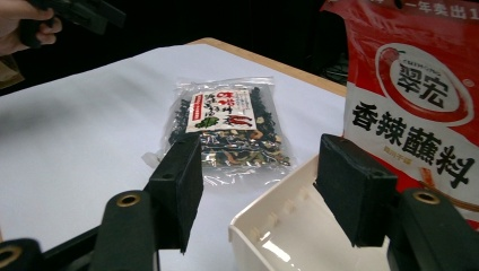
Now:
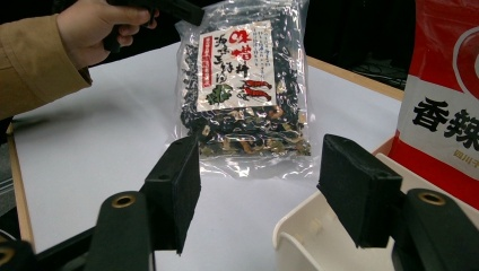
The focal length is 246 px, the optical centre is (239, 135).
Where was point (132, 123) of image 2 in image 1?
[105, 133]
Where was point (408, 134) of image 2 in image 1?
[350, 134]
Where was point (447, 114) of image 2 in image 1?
[377, 116]
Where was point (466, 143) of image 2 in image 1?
[391, 140]
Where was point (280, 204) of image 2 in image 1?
[244, 203]
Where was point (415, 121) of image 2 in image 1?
[354, 122]
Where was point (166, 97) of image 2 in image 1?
[138, 107]
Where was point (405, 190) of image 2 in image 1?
hidden
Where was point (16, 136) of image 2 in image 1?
out of view
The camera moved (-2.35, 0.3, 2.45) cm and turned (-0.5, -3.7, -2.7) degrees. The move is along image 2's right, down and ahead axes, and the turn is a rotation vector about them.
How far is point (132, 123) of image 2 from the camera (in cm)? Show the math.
Match in image 1: (105, 133)
Lens distortion: small
Corrected for the turn = (105, 133) rotated by (0.5, 3.7, 2.7) degrees = (125, 125)
Parallax in x = 125 - 132 = -7 px, too small to triangulate
Depth: about 37.7 cm
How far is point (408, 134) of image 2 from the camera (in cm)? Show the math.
Match in image 1: (350, 134)
Lens distortion: small
Corrected for the turn = (350, 134) rotated by (0.5, 3.7, 2.7) degrees = (370, 138)
Parallax in x = 370 - 408 = -38 px
Pixels from centre = 370 - 239 = 131 px
Depth = (focal length * move right - pixels from centre * move ahead) / parallax = (246 * (-2.35) - 131 * 2.45) / (-38) = (-578.1 - 320.95) / (-38) = -899.05 / (-38) = 23.7 cm
